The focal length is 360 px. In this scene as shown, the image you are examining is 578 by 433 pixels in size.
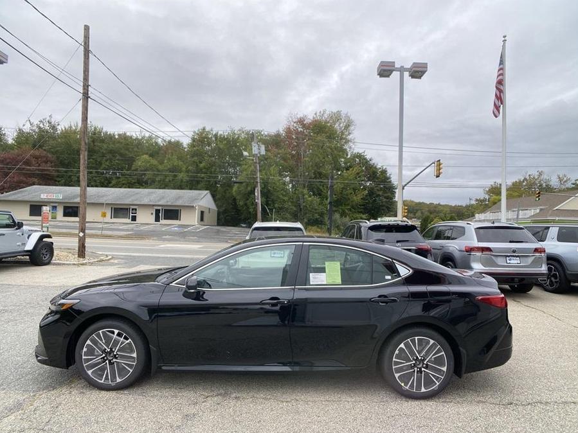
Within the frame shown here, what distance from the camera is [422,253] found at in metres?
8.14

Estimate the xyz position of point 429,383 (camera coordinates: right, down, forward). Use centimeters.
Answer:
(132, 157, 335)

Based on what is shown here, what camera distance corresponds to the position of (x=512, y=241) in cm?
773

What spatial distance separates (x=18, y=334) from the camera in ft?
16.1

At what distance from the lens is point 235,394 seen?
11.1 ft

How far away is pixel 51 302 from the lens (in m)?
3.64

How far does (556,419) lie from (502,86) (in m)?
16.4

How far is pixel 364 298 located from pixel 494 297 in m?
1.28

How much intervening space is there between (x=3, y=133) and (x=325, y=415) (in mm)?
84031

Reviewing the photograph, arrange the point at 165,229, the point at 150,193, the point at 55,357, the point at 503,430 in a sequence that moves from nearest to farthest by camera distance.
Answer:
the point at 503,430
the point at 55,357
the point at 165,229
the point at 150,193

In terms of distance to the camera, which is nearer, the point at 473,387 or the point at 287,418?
the point at 287,418

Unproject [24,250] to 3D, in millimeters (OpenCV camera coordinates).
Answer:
(-7974, 1020, 10693)

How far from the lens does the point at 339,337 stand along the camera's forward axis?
10.9ft

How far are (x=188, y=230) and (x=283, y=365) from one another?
3473cm

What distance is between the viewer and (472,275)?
376 cm

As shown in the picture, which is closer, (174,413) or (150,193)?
(174,413)

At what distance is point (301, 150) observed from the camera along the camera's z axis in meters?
49.1

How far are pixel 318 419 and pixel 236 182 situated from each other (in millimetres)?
47586

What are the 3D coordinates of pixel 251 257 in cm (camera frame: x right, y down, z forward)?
(-39, 42, 361)

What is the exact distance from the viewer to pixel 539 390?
3.55 meters

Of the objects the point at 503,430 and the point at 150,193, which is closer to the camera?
the point at 503,430

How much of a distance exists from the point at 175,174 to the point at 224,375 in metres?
56.7

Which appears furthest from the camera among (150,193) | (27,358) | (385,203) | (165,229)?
(385,203)
